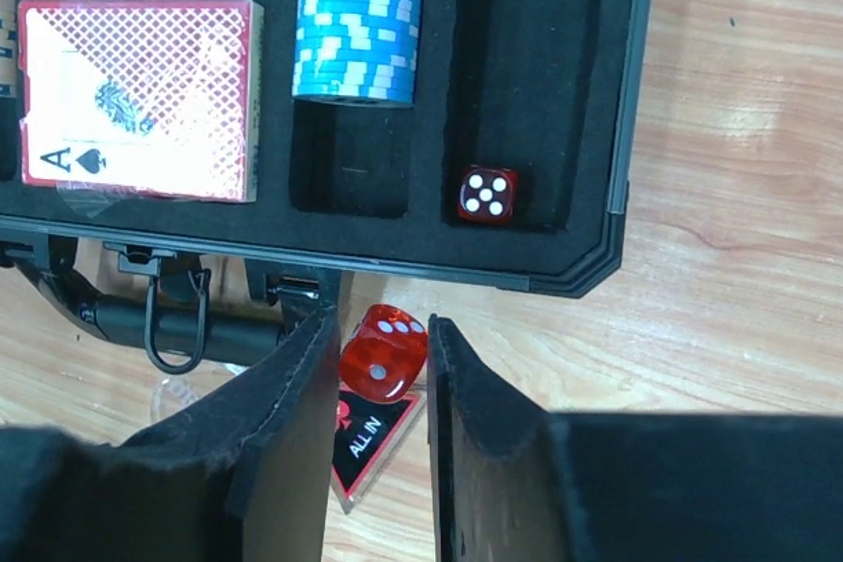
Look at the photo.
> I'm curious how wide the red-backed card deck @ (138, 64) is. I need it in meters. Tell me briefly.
Probably around 0.064 m.
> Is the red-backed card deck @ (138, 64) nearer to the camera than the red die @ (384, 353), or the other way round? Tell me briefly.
the red die
